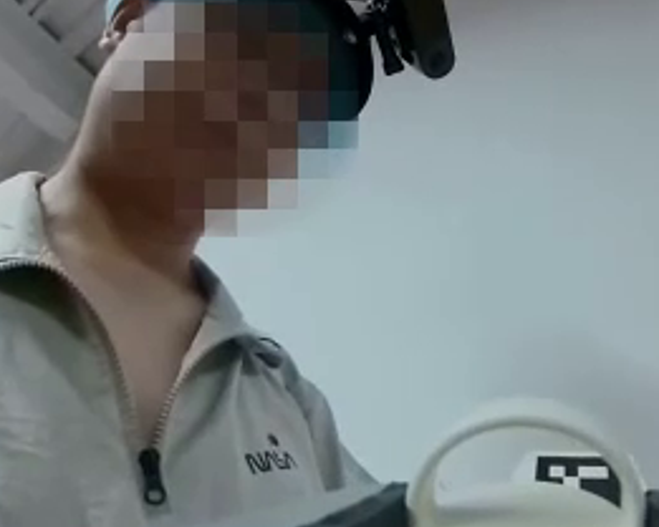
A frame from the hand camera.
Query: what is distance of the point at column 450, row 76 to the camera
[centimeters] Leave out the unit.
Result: 90.3
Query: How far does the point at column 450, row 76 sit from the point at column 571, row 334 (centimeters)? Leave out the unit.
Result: 71.2
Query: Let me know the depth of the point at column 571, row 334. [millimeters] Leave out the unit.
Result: 522
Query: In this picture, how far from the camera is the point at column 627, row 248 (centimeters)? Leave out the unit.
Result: 51.8
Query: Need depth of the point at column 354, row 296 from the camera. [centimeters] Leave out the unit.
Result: 77.7
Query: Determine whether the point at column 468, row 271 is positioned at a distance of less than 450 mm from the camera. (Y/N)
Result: N
